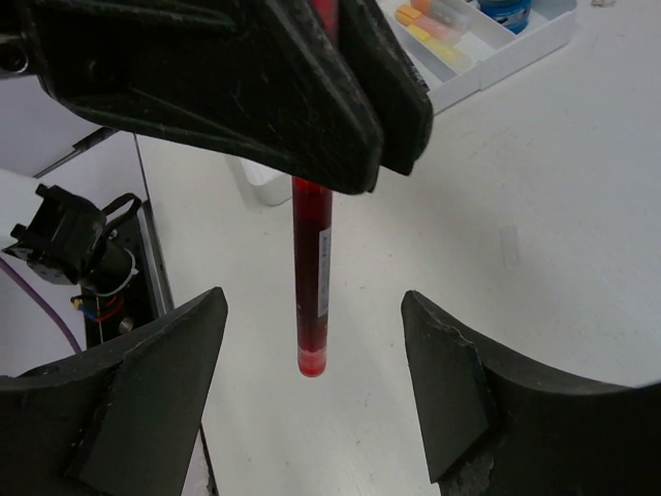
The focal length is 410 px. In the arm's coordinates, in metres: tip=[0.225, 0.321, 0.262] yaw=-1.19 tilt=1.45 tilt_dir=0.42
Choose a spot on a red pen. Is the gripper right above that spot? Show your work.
Red pen: pixel (313, 200)
Where the gripper would land: (313, 299)
Error right in the picture ≈ 0.020 m
Error up in the picture ≈ -0.006 m (measured parallel to the ground, though from here the point appears above the landing spot)
Picture right, in the arm's axes = (cos(yaw), sin(yaw)) = (cos(-1.19), sin(-1.19)) = (0.372, -0.928)
Picture up, in the arm's axes = (-sin(yaw), cos(yaw)) = (0.928, 0.372)
Move = error right × picture right + error up × picture up = 0.020 × (0.372, -0.928) + (-0.006) × (0.928, 0.372) = (0.002, -0.021) m
Goal = tip + move = (0.225, 0.321) + (0.002, -0.021) = (0.227, 0.300) m
Length of the move = √(0.002² + (-0.021)²) = 0.021 m
Lined up (within 0.02 m)? 0.021 ≥ 0.02, so no
